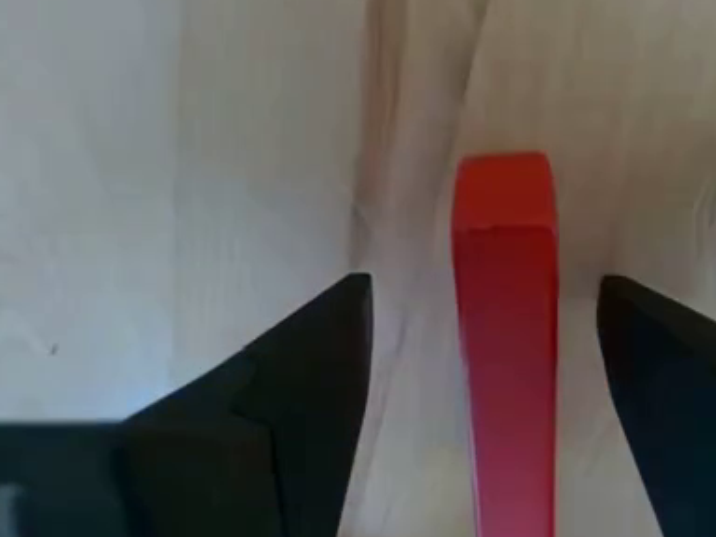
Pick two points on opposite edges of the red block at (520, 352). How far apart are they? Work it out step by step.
True size ~ 1.4 cm
Opposite edges: (463, 355), (556, 351)
Size in the image = sqrt((556 - 463)**2 + (355 - 351)**2) = 93 px
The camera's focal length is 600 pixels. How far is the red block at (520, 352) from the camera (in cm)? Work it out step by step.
Distance from the camera = focal length * true size / size in the image = 600 * 1.4 / 93 = 9.0 cm
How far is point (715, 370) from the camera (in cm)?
7.1
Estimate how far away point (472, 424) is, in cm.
10.1
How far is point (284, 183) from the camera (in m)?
0.110
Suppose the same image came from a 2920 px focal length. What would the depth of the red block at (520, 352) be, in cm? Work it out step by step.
Distance from the camera = focal length * true size / size in the image = 2920 * 1.4 / 93 = 44.0 cm
